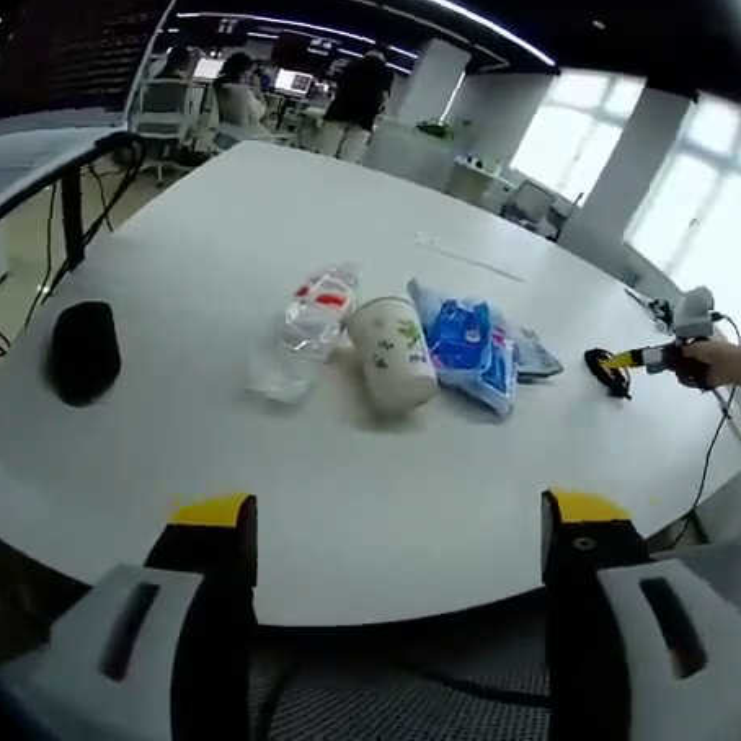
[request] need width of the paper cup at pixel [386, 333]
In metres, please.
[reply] That'd be about 0.053 m.
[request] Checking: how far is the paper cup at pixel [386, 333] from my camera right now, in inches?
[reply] Roughly 11.0 in from the viewpoint.
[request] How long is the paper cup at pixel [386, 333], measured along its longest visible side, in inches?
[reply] Best guess, 3.8 in.
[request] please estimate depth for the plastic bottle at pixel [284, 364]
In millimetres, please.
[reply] I'd say 262 mm.
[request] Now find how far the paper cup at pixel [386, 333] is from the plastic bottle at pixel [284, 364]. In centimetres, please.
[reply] Roughly 8.5 cm in a straight line.
